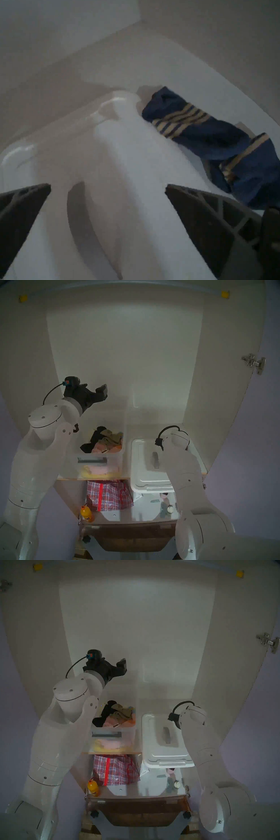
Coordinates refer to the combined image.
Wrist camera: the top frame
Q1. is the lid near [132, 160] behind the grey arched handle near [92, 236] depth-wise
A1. Yep.

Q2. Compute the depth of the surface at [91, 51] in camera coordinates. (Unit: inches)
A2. 16.6 inches from the camera.

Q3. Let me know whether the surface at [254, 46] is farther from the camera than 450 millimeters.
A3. Nope.

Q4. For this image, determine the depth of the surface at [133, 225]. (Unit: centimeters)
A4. Roughly 21.0 centimeters from the viewpoint.

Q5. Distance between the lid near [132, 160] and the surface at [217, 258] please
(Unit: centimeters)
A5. About 18.8 centimeters, straight-line.

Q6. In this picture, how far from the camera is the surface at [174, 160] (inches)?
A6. That's 9.6 inches.

